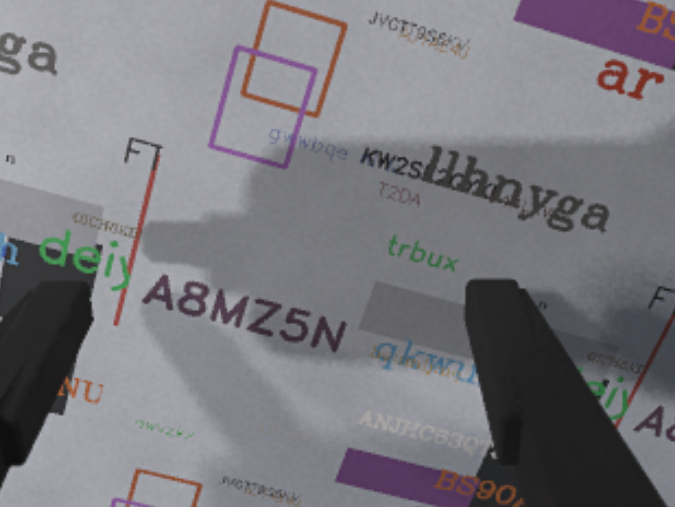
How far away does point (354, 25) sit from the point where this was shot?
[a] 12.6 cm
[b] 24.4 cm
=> a
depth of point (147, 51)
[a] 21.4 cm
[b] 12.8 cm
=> b
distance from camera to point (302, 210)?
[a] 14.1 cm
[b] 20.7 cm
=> a
